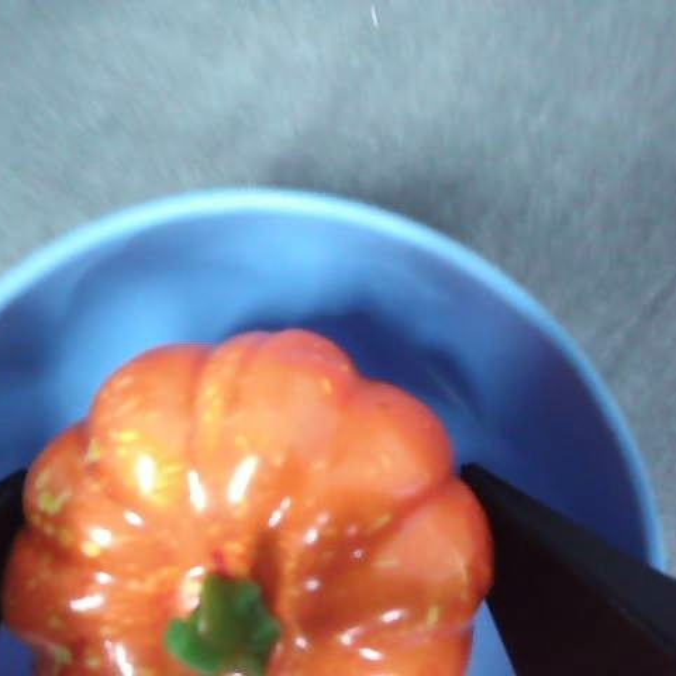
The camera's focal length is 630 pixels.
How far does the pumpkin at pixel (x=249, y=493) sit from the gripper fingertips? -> The pumpkin at pixel (x=249, y=493) is 1.7 in away.
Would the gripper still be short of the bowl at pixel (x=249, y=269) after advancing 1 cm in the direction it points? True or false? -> True
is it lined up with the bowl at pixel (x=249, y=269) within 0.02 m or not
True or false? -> False
